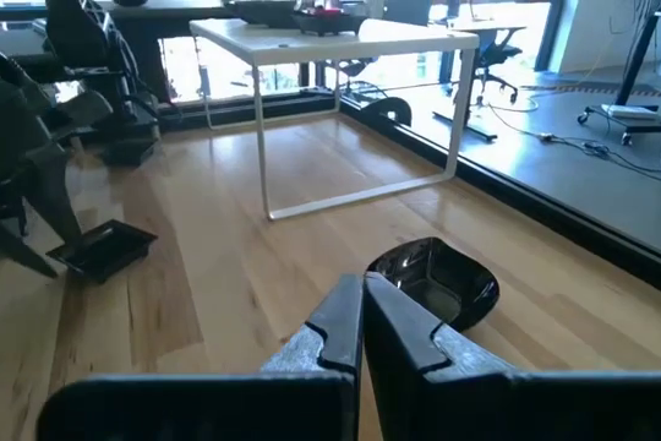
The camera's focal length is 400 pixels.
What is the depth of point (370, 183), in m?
0.458
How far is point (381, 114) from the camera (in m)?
0.625
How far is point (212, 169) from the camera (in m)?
0.493
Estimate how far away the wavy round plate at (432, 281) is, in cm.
27.4
